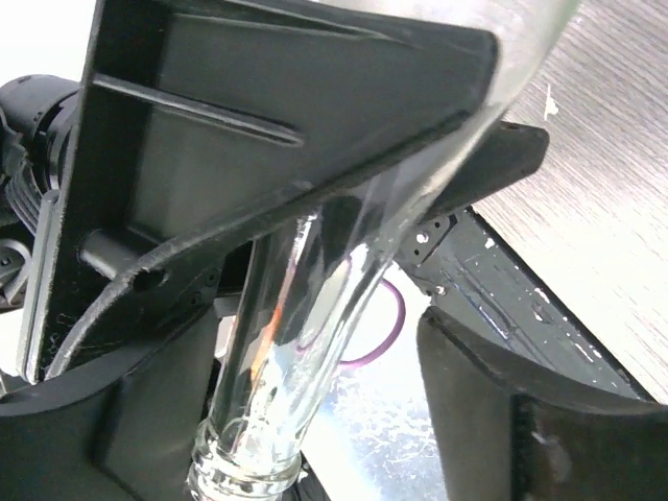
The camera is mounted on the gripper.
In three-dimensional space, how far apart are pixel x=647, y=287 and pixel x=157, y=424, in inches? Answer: It's about 12.4 in.
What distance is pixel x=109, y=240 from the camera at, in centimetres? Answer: Estimated at 10.2 cm.
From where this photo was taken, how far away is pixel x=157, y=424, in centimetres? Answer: Close to 10.2 cm.
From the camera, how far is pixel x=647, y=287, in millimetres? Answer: 297 mm or so.
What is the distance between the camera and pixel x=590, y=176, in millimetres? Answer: Roughly 305 mm.
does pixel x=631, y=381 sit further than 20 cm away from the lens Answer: yes
